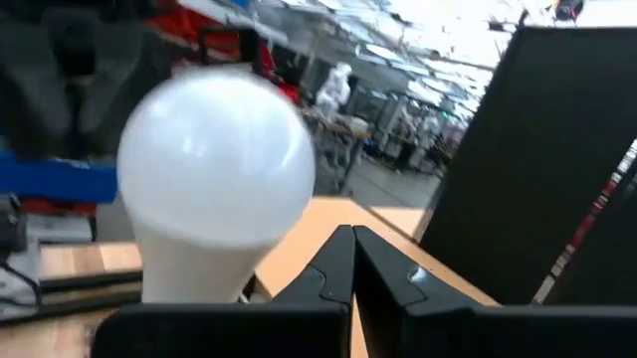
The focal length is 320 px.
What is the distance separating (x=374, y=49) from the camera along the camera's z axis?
221.14 inches

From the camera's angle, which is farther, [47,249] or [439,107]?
[439,107]

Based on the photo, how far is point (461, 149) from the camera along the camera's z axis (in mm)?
1219

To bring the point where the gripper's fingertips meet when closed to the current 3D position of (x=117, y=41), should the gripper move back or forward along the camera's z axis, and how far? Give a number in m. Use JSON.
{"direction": "forward", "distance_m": 0.045}

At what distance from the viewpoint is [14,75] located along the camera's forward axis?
0.423ft

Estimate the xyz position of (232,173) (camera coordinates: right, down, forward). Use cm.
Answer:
(-2.3, -0.2, 8.5)

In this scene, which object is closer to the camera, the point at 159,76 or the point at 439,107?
the point at 159,76

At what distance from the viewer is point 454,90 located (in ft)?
18.527

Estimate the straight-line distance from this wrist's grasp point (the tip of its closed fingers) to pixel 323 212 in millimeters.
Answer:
1107

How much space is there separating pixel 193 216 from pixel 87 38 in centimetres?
13.2

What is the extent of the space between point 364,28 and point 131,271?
226.08 inches

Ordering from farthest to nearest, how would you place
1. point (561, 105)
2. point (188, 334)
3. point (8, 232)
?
point (561, 105) > point (8, 232) > point (188, 334)

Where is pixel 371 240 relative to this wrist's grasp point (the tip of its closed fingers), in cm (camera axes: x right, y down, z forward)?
(0.4, -0.2, -1.8)

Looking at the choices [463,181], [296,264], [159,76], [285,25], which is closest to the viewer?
[159,76]

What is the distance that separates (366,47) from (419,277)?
237.97 inches

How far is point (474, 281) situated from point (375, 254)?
1.180m

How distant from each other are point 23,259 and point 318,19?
5.442 meters

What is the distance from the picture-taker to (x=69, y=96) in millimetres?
129

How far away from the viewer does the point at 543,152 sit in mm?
997

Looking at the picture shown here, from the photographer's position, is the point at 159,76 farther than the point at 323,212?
No

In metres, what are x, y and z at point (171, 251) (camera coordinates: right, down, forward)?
(-0.040, 0.019, 0.086)

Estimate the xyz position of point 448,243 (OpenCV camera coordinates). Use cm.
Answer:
(47.4, 23.3, 118.5)

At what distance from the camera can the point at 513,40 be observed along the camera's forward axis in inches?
44.86

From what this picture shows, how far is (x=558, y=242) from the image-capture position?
929mm

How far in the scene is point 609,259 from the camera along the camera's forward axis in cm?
83.8

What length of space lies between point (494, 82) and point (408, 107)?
4926mm

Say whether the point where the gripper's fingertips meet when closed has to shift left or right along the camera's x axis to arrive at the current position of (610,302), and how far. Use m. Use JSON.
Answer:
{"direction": "right", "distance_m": 0.746}
